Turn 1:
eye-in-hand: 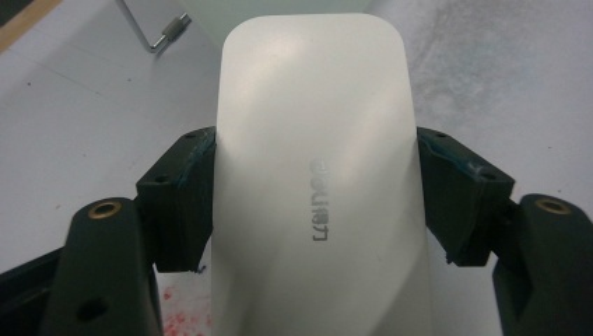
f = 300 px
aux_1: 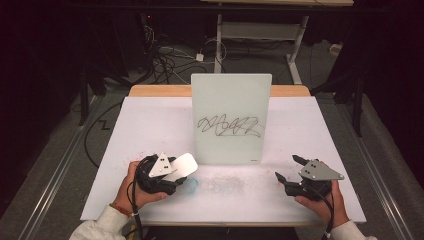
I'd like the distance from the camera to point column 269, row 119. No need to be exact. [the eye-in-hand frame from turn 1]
approximately 10 cm
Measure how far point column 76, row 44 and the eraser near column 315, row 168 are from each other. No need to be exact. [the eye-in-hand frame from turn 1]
approximately 31 cm
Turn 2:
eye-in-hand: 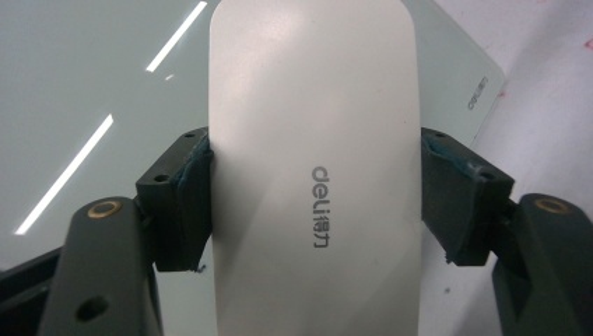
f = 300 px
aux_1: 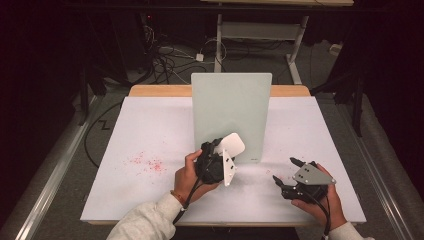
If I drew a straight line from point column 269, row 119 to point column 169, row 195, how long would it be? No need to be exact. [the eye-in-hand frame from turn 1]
approximately 4 cm
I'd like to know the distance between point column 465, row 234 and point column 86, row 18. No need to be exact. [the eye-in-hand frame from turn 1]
approximately 38 cm
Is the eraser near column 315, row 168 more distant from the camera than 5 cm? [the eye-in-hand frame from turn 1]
yes
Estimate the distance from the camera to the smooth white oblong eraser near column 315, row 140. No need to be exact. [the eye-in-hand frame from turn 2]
approximately 9 cm
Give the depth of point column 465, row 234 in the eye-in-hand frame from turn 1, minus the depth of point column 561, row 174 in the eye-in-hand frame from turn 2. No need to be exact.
-6 cm
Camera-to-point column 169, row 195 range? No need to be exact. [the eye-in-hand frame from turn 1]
approximately 7 cm
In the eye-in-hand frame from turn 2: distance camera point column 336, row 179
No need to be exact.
approximately 9 cm
